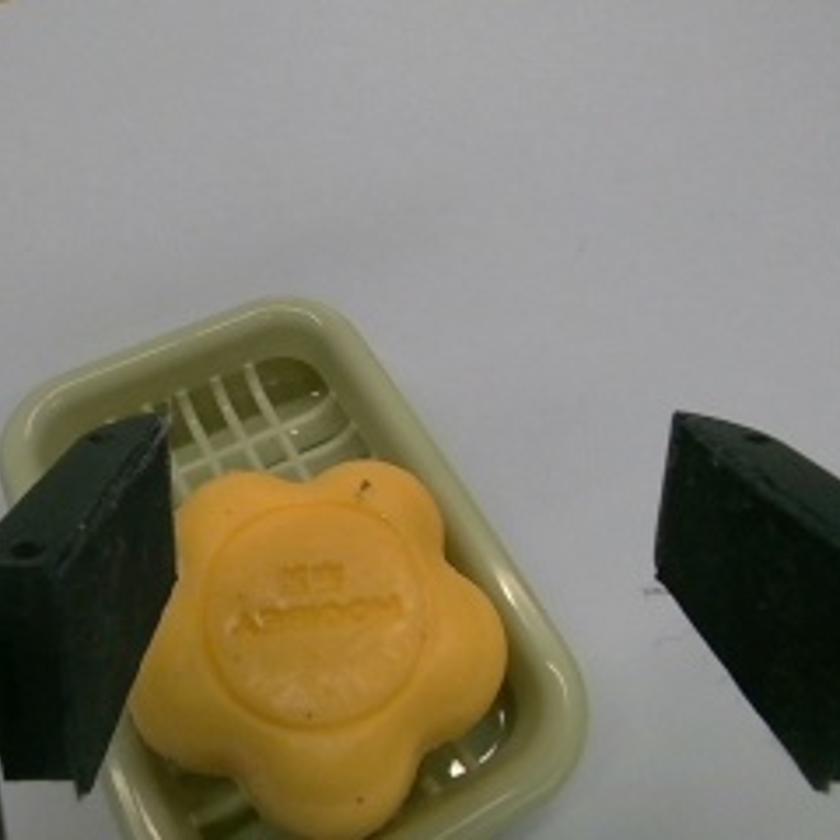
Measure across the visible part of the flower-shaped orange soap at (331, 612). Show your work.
Physical span: about 6.1 cm
Endpoints: (228, 777), (416, 477)
Span in pixels = sqrt((416 - 228)^2 + (777 - 477)^2) = 354 px
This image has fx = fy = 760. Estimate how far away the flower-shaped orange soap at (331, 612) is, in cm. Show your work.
Depth = focal length * physical span / span in pixels = 760 * 6.1 / 354 = 13.1 cm
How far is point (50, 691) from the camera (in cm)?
6.7
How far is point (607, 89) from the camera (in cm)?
27.8
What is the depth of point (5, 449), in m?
0.16
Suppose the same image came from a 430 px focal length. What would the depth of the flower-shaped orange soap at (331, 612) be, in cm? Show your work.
Depth = focal length * physical span / span in pixels = 430 * 6.1 / 354 = 7.4 cm
